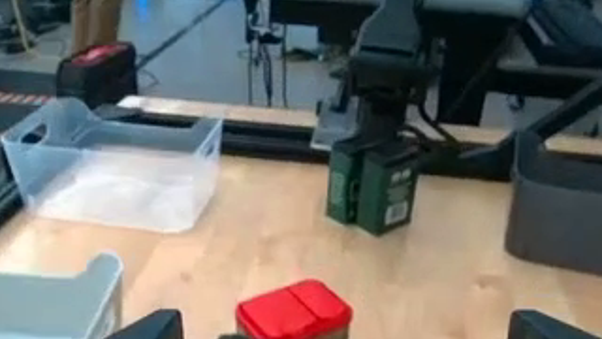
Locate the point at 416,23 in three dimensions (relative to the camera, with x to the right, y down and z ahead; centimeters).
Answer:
(12.6, -15.8, 69.4)

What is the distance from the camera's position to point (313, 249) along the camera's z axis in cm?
58.1

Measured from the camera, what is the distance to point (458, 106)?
3.287 ft

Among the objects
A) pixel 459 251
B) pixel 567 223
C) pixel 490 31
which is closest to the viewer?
pixel 567 223

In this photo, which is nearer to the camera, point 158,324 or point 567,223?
point 158,324

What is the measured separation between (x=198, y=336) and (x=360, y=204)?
0.743ft

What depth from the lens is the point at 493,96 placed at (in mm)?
1005

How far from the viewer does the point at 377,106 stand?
28.85 inches

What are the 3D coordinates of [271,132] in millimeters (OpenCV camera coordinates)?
(-38, -45, 798)

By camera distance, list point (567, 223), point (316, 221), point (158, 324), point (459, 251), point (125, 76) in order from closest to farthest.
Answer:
point (158, 324) < point (567, 223) < point (459, 251) < point (316, 221) < point (125, 76)

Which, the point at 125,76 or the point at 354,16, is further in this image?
the point at 125,76

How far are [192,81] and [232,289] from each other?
10.382 ft

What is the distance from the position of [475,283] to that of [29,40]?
4335mm

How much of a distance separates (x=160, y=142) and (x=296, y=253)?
8.92 inches

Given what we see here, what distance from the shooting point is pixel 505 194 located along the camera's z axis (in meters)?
0.709

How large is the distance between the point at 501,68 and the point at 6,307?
2.663 ft

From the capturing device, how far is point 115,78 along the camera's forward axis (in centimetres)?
279.0

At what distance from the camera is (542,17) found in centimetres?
109.7

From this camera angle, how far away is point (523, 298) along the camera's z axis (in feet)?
1.729

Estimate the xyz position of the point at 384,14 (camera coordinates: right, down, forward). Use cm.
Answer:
(9.2, -17.0, 70.3)

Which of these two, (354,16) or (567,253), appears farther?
(354,16)

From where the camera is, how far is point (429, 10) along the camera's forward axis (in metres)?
0.971

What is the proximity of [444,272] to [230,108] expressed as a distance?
0.451 m
